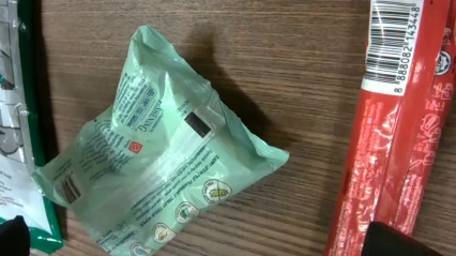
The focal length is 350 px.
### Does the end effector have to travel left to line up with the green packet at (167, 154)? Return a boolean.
True

